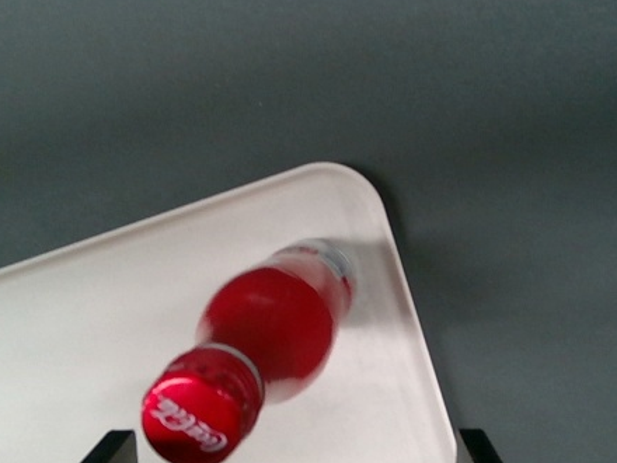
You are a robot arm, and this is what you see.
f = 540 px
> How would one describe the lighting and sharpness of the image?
Dim lighting, with some blur.
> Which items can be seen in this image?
A bottle, a tray, gripper tips and a dark surface.
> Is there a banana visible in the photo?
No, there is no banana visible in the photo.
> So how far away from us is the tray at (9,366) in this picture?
13.4 in
